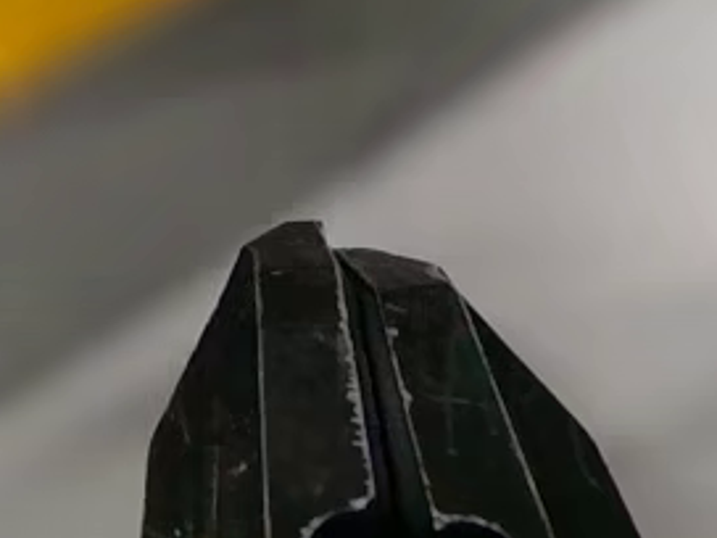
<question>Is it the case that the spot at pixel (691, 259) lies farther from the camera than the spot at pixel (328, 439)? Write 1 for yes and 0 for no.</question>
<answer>1</answer>
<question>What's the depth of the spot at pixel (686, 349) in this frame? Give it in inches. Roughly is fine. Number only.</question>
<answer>5</answer>
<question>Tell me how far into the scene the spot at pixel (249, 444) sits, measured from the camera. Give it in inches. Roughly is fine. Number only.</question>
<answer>3</answer>
